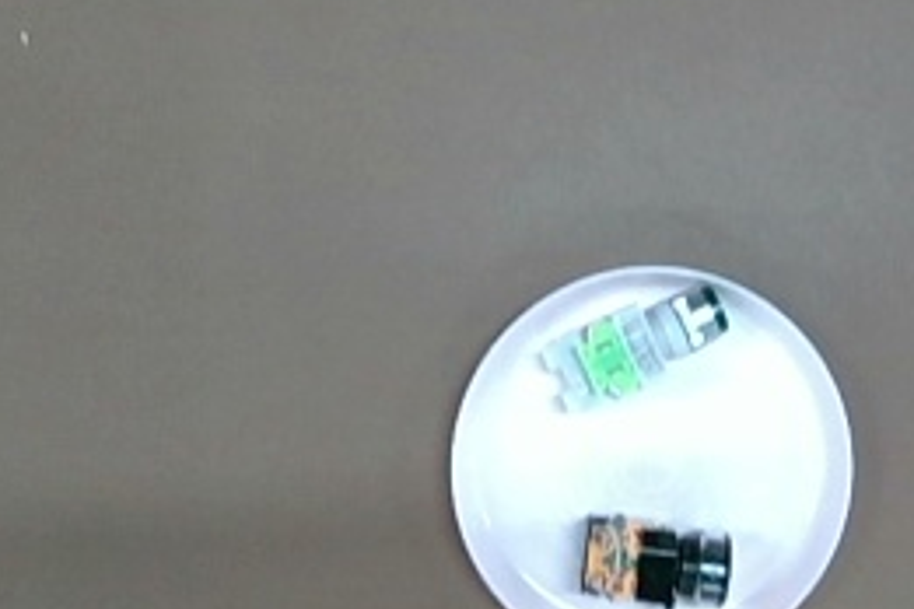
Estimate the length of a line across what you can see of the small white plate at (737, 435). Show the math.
Real size ≈ 18.4 cm
Edge pixels: (453, 469), (849, 469)
Apparent size = 849 − 453 = 396 px
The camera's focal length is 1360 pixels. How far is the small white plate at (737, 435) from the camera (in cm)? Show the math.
Depth = focal length × real size / apparent size = 1360 × 18.4 / 396 = 63.2 cm
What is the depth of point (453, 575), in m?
0.635
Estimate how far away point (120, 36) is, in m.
0.631
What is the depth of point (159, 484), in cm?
63.0
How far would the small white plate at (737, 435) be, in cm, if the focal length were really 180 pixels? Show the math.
Depth = focal length × real size / apparent size = 180 × 18.4 / 396 = 8.4 cm
